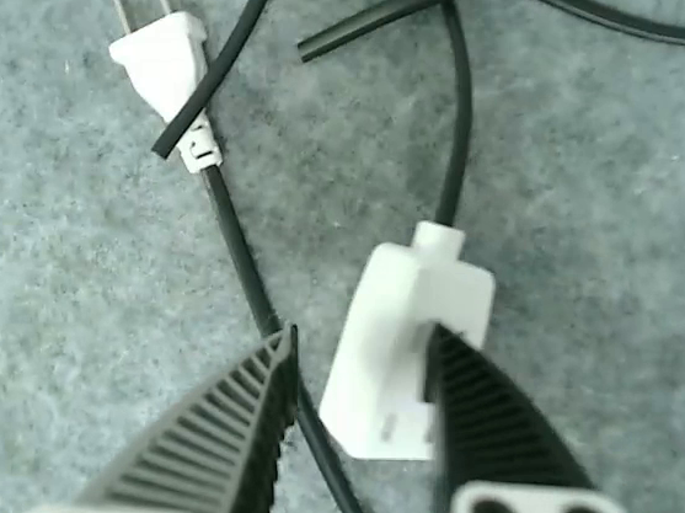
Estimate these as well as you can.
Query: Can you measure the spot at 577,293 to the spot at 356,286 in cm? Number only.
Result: 5.8
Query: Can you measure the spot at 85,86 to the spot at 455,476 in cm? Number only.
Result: 14.9
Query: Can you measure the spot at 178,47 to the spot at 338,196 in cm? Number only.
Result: 5.6
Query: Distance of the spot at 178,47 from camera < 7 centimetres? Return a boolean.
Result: false
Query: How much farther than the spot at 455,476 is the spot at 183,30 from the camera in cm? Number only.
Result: 6.2
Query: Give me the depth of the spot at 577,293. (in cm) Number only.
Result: 14.3
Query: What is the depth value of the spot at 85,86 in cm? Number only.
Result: 16.5
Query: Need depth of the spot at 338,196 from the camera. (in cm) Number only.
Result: 15.2
